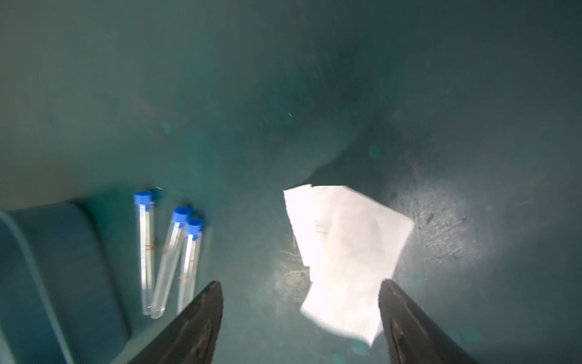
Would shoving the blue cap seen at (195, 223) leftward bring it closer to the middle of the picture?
no
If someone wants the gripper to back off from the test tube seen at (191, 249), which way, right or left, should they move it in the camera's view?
right
